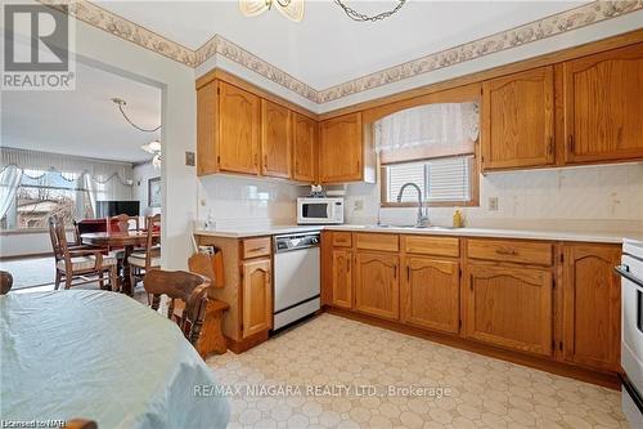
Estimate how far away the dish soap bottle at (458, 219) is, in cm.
270.3
